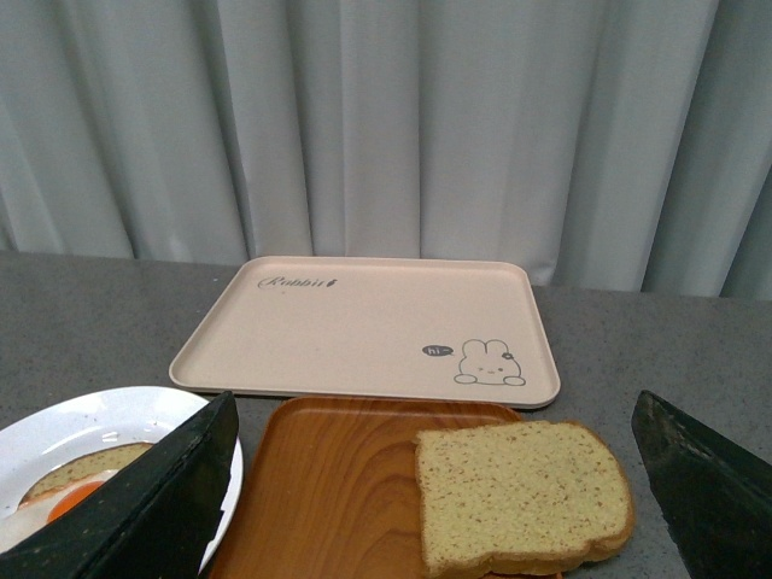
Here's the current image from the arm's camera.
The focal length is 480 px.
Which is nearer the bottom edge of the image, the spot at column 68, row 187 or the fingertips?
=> The fingertips are nearer the bottom of the image than the spot at column 68, row 187.
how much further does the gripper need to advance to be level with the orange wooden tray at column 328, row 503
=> Looks like 154 mm.
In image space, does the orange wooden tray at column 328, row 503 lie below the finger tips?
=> Yes.
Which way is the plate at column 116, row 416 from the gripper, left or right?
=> I'm going with left.
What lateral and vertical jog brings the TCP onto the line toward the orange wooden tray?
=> Just 52 mm left and 243 mm down.
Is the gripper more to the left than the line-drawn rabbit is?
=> yes
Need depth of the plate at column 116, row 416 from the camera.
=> Maybe 411 mm.
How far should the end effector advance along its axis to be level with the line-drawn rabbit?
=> 316 mm along the approach axis.
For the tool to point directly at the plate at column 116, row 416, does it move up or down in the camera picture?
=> Down from the camera's view.
